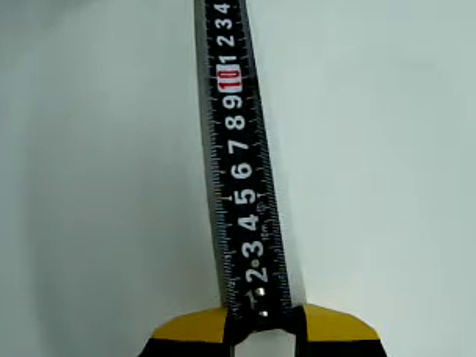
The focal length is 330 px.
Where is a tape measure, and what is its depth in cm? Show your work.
Location: (241, 190)
Endpoints: (203, 128), (262, 119)
Apparent span = sqrt((262 - 203)^2 + (128 - 119)^2) = 60 px
True span ≈ 2.3 cm
Depth = focal length * true span / apparent span = 330 * 2.3 / 60 = 12.6 cm
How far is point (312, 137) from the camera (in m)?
0.14
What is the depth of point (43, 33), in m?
0.16
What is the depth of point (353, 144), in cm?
14.5
